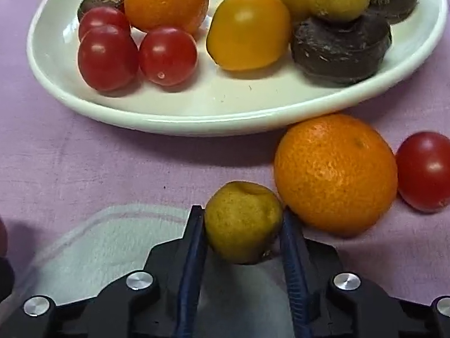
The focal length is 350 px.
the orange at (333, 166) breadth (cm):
4.2
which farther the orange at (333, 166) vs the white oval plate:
white oval plate
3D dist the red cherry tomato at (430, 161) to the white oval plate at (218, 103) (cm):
9.4
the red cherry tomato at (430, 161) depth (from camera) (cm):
11.0
